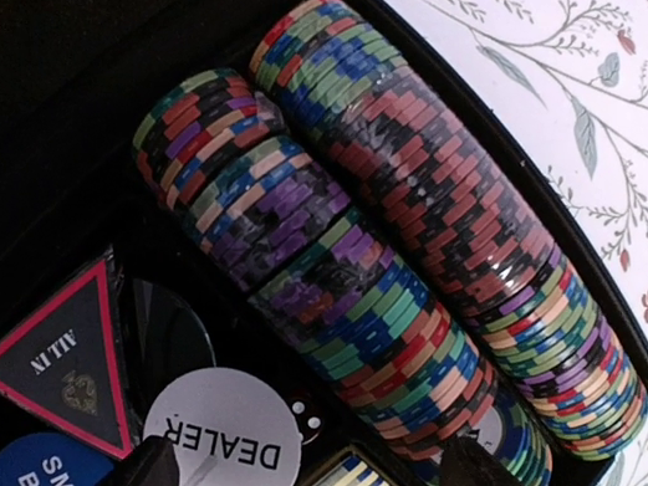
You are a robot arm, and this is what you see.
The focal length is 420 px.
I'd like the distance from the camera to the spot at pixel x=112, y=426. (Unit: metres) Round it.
Close to 0.10 m.
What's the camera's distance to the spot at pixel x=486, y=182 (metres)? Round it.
Roughly 0.11 m.
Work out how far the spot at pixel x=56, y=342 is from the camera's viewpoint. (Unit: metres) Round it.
0.10 m.
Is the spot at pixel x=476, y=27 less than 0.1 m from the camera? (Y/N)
N
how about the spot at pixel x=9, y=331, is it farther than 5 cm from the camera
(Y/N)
Y
